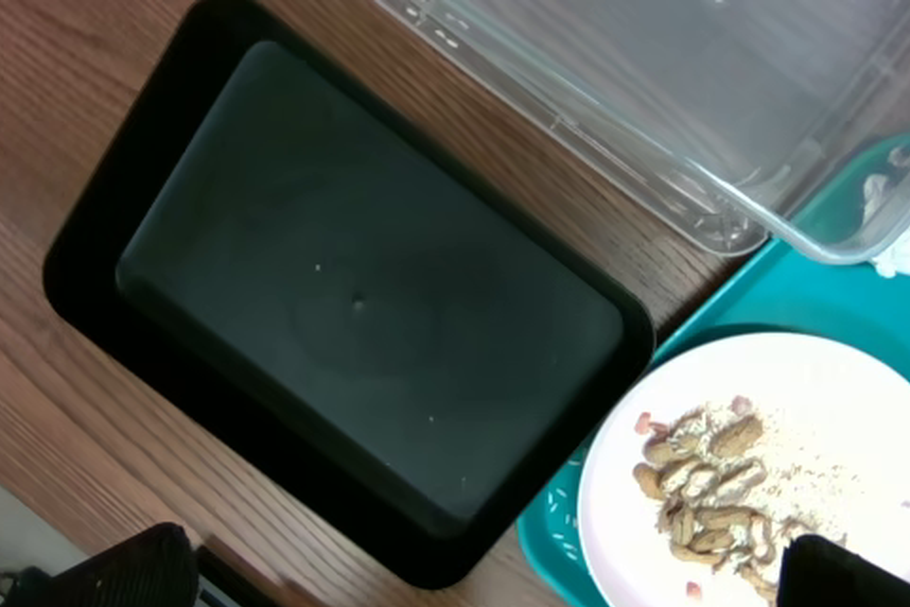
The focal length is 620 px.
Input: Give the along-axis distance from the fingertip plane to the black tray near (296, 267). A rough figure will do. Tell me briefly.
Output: Around 25 cm forward.
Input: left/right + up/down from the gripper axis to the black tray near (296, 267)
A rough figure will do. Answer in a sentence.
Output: It's 11 cm left and 4 cm down in the gripper's frame.
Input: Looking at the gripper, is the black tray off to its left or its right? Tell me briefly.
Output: Left.
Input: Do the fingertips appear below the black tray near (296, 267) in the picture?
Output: Yes.
